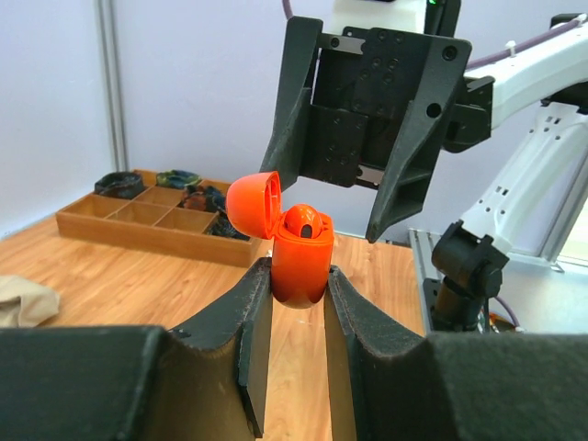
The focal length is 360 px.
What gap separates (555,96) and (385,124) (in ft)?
1.15

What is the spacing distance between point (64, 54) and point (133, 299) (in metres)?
0.52

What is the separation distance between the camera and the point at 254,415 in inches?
3.69

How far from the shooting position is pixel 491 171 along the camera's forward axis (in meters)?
0.76

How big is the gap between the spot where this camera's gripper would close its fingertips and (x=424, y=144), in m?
0.11

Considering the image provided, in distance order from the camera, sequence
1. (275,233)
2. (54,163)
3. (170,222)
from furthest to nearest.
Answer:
(54,163) → (170,222) → (275,233)

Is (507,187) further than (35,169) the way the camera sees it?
No

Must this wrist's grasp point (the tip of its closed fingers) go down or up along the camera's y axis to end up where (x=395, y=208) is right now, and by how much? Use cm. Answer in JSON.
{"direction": "up", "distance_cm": 2.8}

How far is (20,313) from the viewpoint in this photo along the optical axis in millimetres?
397

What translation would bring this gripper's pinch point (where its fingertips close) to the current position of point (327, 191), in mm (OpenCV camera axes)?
(65, -93, 688)

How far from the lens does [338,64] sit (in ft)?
0.75

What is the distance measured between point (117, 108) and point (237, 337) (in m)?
0.92

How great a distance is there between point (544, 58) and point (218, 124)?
2.113ft

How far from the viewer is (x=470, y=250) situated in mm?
469

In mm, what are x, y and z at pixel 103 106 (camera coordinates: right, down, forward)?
(-453, -271, 819)

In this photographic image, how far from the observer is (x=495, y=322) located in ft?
1.81

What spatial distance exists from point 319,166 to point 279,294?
14.3 cm

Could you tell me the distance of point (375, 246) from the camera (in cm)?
74.0

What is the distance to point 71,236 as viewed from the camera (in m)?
0.63

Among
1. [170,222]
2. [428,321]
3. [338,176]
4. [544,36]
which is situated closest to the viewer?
[338,176]

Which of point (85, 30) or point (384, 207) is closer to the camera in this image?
point (384, 207)

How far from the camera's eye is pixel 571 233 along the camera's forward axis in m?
0.78

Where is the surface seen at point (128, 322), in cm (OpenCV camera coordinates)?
(-22.7, 13.0, 47.2)

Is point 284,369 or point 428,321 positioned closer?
point 284,369

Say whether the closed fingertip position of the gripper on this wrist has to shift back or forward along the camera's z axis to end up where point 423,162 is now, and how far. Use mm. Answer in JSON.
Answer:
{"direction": "forward", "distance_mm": 65}

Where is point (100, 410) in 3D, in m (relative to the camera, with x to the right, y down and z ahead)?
(-0.017, 0.016, 0.030)

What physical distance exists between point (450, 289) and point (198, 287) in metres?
0.38
